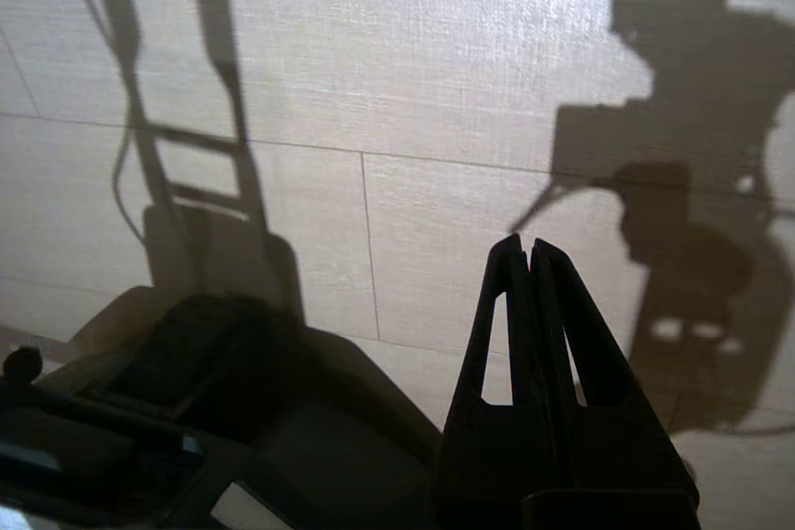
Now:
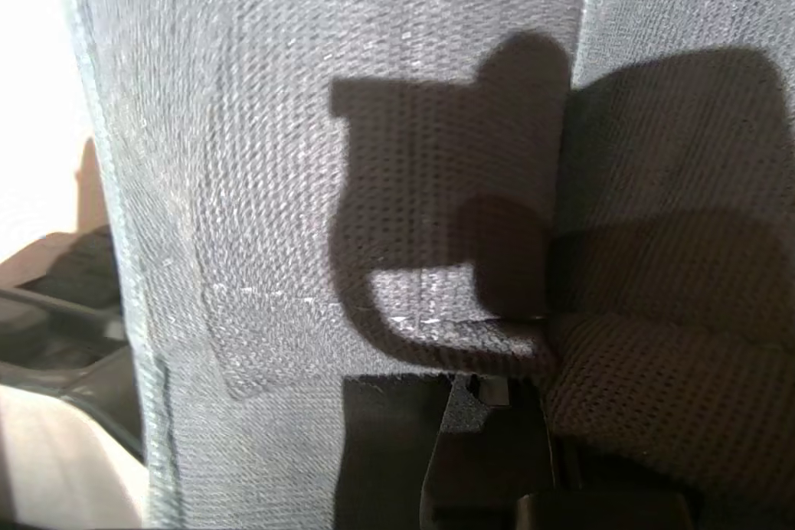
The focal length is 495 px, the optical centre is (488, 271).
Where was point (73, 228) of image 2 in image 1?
[152, 285]
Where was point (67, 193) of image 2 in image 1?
[140, 256]
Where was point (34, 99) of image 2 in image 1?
[97, 178]
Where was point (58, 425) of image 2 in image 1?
out of view
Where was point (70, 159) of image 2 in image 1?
[136, 228]
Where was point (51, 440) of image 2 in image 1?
out of view
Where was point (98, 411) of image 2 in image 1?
out of view
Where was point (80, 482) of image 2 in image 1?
out of view
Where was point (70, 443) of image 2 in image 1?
out of view
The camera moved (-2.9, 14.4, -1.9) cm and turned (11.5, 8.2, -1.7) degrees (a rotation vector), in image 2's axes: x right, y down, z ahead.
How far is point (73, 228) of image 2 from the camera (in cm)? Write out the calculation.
Same point in image 1: (152, 285)
Lens distortion: small
With the camera's turn undone = (152, 285) rotated by (-11.5, -8.2, 1.7) degrees = (23, 382)
Parallax in y = 382 - 228 = 154 px
Pixels from centre = 382 - 271 = 111 px
Depth = (focal length * move down - pixels from centre * move ahead) / parallax = (495 * 14.4 - 111 * (-1.9)) / 154 = (7128 - (-210.9)) / 154 = 7338.9 / 154 = 47.7 cm
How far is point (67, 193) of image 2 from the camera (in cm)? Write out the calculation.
Same point in image 1: (140, 256)
Lens distortion: small
With the camera's turn undone = (140, 256) rotated by (-11.5, -8.2, 1.7) degrees = (15, 348)
Parallax in y = 348 - 193 = 155 px
Pixels from centre = 348 - 271 = 77 px
Depth = (focal length * move down - pixels from centre * move ahead) / parallax = (495 * 14.4 - 77 * (-1.9)) / 155 = (7128 - (-146.3)) / 155 = 7274.3 / 155 = 46.9 cm
